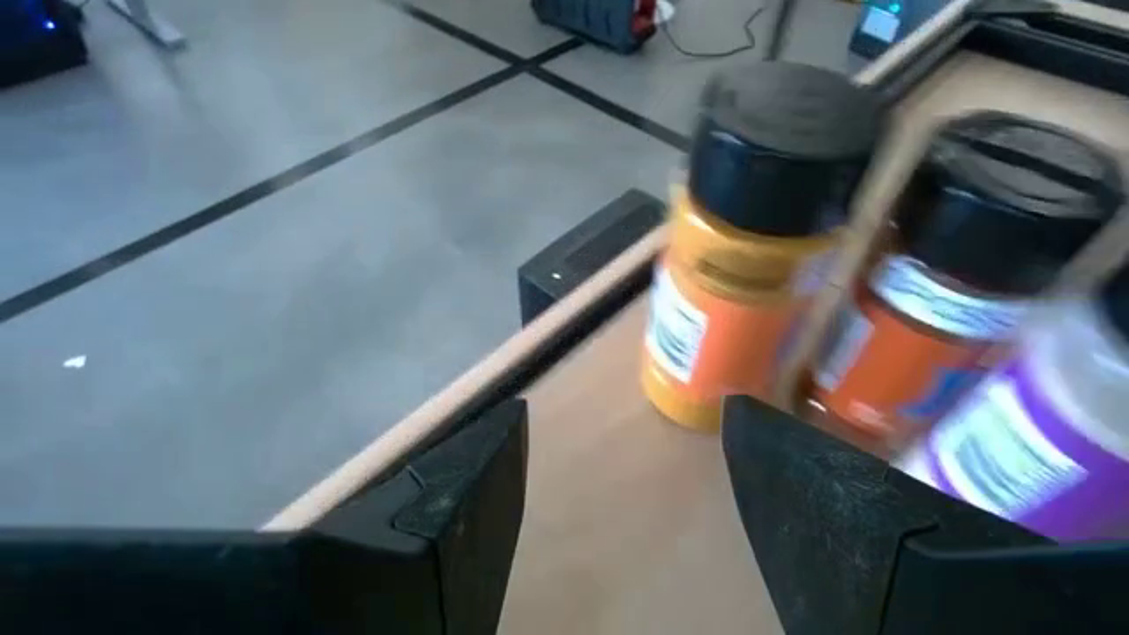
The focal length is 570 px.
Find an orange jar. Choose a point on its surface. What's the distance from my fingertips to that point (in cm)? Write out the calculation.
Where the fingertips would meet: at (621, 422), depth ≈ 11.0 cm
Orange jar: at (789, 124), depth ≈ 12.4 cm
Forward = object depth - fingertip depth = 12.4 - 11.0 = 1.4 cm
Right of the fingertips ≈ 3.8 cm
Down from the fingertips ≈ -6.2 cm
Straight-line distance = √(forward² + right² + down²) = √(1.4² + 3.8² + (-6.2)²) = 7.4 cm
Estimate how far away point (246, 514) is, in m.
1.037
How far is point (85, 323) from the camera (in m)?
1.319
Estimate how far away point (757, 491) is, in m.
0.089
